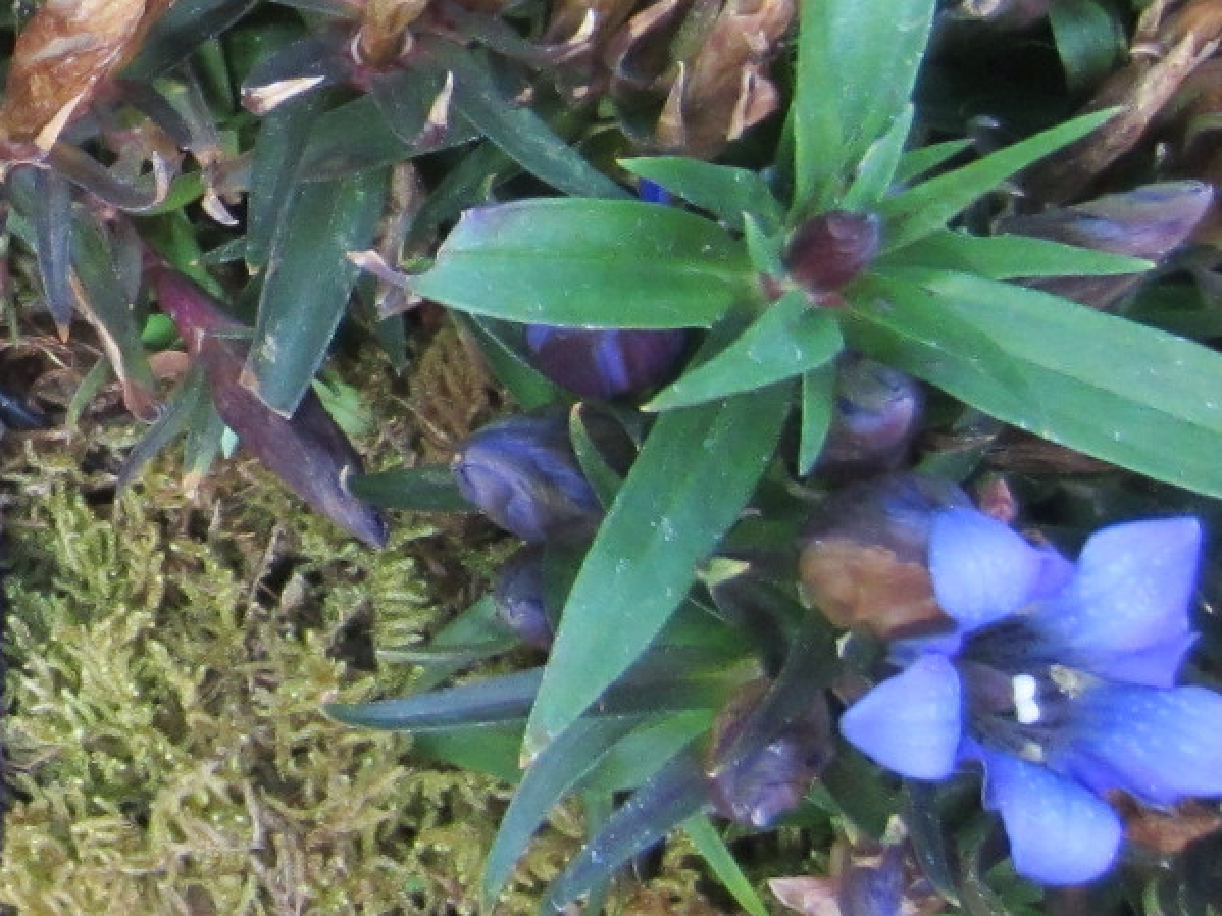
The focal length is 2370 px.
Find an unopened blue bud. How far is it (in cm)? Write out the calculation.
Location: (527, 480)
Opposite edges: (470, 437), (594, 529)
Size in pixels = sqrt((594 - 470)^2 + (529 - 437)^2) = 154 px
Actual size ≈ 1.2 cm
Depth = focal length * actual size / size in pixels = 2370 * 1.2 / 154 = 18.5 cm
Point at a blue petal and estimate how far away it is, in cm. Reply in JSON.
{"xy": [1161, 743], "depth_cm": 16.9}
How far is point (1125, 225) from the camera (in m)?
0.18
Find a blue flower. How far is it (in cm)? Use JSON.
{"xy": [1057, 688], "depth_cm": 17.5}
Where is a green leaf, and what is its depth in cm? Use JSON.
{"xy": [1180, 415], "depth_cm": 17.4}
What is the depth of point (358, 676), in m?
0.21
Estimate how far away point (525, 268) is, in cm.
17.0
